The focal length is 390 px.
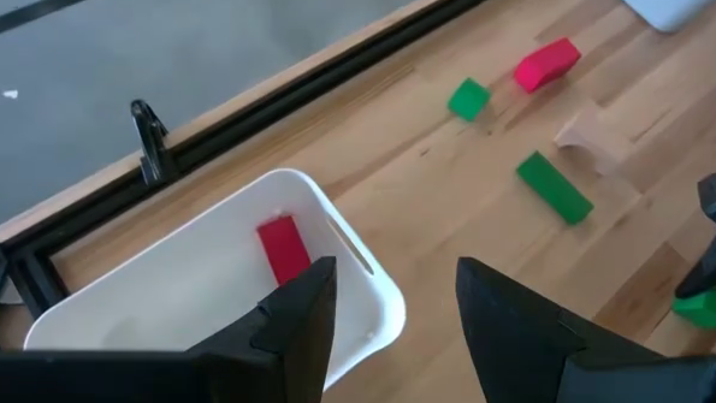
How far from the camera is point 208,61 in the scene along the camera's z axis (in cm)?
142.2

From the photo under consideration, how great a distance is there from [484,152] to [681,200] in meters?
0.213

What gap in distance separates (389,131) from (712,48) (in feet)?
1.420

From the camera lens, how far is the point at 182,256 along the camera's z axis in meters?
0.286

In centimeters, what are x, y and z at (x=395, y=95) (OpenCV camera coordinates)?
(3.8, -10.9, 40.2)

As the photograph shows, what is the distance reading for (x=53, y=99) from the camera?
131.1 centimetres

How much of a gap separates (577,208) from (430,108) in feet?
0.563

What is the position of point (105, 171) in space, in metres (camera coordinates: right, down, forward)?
(-0.216, -0.026, 0.336)

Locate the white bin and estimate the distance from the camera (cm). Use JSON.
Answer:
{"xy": [196, 289], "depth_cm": 31.5}

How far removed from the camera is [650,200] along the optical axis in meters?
0.386

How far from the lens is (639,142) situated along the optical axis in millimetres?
411

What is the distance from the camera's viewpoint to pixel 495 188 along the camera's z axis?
37.5cm

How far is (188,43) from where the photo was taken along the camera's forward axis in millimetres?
1442

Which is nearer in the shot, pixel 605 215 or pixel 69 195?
pixel 69 195

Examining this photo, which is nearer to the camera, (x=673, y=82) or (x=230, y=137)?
(x=230, y=137)

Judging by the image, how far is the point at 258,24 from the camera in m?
1.504

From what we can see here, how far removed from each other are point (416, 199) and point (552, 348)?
1.000ft

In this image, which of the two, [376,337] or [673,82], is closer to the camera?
[376,337]
